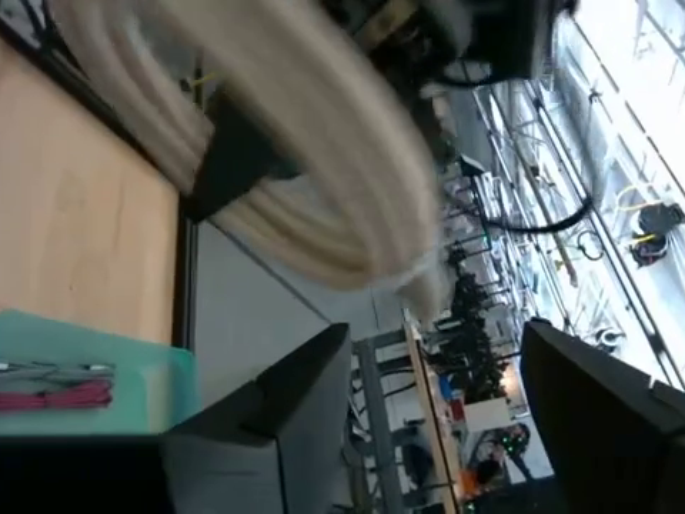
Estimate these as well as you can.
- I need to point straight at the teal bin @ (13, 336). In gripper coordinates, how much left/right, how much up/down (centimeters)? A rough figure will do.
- left by 33 cm, then down by 14 cm
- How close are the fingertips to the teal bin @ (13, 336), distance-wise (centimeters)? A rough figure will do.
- 44 cm
